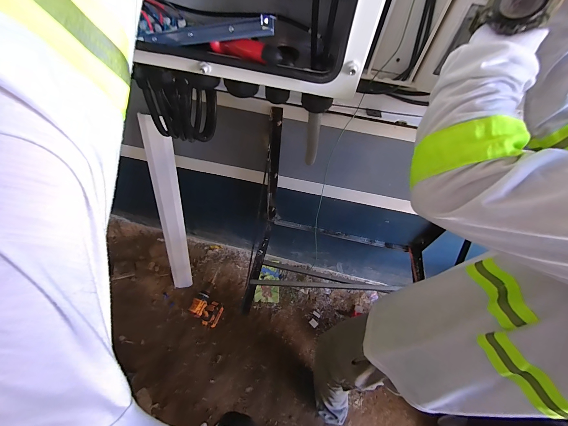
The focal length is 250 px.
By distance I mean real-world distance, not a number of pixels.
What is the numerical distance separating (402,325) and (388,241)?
0.731 meters

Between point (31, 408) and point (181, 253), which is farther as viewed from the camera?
point (181, 253)

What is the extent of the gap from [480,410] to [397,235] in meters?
0.810

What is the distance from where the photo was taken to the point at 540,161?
233 mm

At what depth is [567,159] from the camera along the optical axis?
0.239 m

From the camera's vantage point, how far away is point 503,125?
25.5 centimetres

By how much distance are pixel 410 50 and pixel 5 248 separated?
2.285ft

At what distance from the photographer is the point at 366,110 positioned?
0.649 m

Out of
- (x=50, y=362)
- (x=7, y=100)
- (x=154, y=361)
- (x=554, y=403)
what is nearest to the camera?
(x=7, y=100)

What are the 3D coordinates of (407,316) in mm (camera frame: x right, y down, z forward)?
(271, 228, 542)

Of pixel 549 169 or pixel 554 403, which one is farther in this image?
pixel 554 403

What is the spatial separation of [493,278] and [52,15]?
1.827 feet

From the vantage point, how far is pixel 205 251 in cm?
154.4

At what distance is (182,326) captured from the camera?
1314mm

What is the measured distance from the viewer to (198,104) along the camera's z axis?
71.6 centimetres

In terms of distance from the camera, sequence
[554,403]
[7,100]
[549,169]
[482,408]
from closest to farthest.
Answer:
[7,100], [549,169], [554,403], [482,408]

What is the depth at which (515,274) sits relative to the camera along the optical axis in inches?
14.02

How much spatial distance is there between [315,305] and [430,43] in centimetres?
129.7

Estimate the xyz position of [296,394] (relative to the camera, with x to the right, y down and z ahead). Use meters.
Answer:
(0.060, 0.893, 1.215)

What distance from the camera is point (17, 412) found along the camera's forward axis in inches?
4.60

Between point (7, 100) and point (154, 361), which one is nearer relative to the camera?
point (7, 100)

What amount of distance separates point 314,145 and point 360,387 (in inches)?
28.03

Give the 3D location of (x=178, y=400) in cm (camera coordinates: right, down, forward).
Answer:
(-48.7, 86.7, 114.2)
